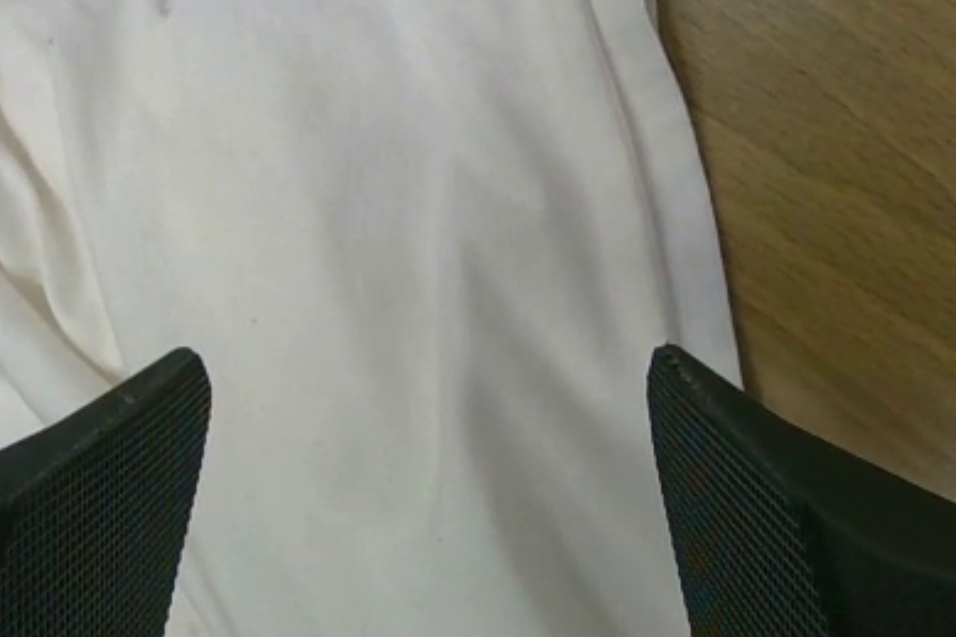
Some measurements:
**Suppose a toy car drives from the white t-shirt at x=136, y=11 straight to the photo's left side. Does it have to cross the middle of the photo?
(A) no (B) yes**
A

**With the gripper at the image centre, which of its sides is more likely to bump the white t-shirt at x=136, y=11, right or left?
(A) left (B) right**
A

